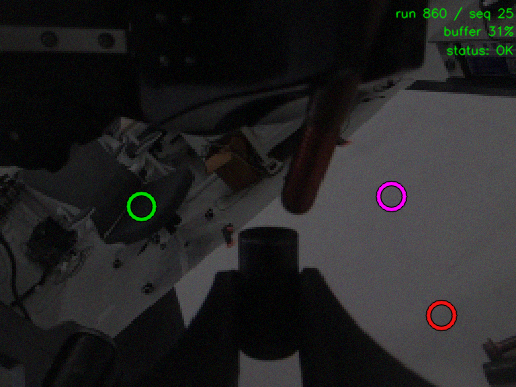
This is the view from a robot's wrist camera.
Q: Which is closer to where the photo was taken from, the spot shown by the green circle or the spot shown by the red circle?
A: the spot shown by the red circle
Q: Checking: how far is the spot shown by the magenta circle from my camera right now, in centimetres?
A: 57 cm
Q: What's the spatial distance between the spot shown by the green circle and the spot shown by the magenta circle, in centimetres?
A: 192 cm
